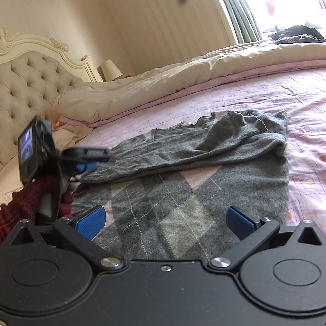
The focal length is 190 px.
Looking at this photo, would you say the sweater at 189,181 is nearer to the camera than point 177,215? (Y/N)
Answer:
N
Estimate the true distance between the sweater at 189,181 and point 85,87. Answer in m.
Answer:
roughly 1.068 m
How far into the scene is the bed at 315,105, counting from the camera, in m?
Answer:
roughly 0.281 m
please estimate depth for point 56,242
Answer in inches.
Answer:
roughly 3.0 in
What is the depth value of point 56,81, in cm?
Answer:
roughly 116.6 cm
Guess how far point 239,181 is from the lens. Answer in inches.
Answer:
roughly 8.6 in
